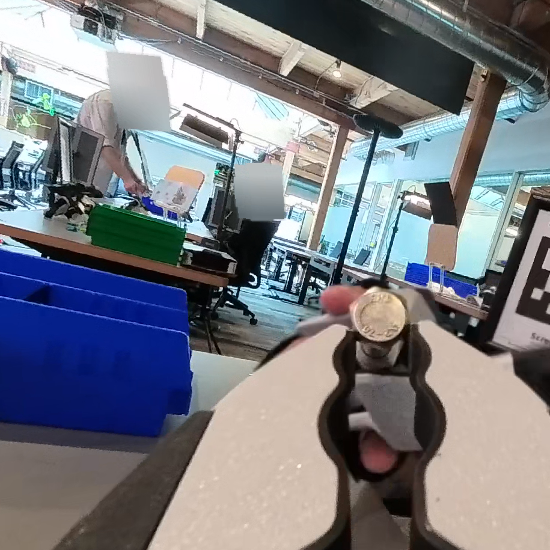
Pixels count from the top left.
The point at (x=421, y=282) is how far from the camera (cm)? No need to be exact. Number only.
312

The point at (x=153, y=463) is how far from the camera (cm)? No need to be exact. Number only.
8

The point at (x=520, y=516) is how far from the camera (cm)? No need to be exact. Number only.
6

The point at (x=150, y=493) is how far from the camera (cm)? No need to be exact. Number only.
8

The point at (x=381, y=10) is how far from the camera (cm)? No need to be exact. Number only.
386

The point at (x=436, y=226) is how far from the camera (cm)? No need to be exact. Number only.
265

